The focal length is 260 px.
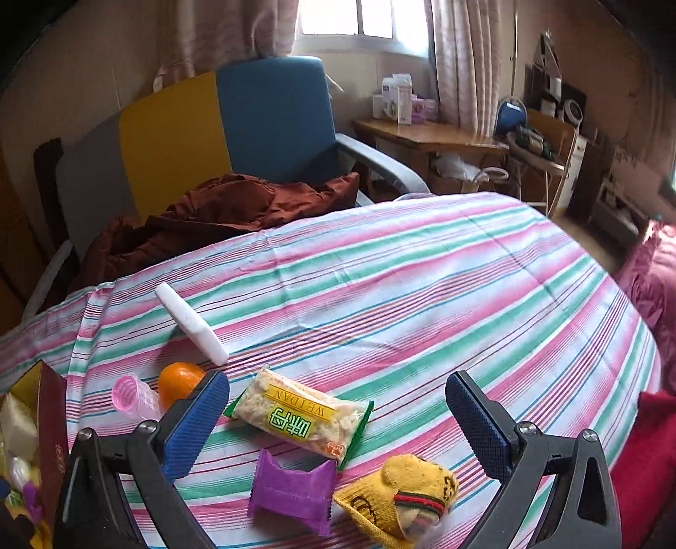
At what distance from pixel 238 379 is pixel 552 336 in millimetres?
355

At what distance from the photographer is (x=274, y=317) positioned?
0.28 m

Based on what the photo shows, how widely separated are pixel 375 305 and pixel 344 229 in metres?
0.15

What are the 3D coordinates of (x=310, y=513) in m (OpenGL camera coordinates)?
(-0.017, -0.141, -0.123)

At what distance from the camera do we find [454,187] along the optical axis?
0.85 metres

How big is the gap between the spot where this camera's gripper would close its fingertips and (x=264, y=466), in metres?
0.10

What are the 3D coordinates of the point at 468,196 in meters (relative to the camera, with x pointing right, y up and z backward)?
(0.279, 0.211, -0.472)

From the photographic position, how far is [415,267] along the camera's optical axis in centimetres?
31.8

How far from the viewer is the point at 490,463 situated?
0.06m

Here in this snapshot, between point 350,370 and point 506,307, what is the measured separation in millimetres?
205

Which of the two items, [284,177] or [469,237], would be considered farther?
[284,177]

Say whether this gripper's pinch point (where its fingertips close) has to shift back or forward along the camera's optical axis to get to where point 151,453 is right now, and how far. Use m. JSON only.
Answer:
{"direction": "back", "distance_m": 0.077}

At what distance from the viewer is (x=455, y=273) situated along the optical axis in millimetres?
308

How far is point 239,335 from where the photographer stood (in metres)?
0.26

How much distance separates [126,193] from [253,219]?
63.1 centimetres

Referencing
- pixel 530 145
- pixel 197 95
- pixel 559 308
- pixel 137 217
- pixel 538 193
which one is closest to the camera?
pixel 559 308

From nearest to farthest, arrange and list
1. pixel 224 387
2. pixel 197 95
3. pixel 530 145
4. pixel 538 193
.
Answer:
pixel 224 387 → pixel 197 95 → pixel 530 145 → pixel 538 193

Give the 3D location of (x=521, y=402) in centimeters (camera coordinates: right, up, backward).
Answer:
(17.6, -10.2, -18.6)

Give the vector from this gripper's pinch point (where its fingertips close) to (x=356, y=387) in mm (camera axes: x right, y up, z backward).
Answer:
(16, -44, -88)

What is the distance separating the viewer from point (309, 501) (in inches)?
5.07

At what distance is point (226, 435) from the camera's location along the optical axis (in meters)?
0.19

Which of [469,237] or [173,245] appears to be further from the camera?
[173,245]

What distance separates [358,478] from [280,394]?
3.62 inches

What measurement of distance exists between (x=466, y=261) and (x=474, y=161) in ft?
3.05

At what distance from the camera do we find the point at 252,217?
47.3 cm

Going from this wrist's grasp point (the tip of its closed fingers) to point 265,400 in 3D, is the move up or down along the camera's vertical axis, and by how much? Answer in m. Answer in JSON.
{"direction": "down", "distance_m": 0.049}

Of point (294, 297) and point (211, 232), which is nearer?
point (294, 297)
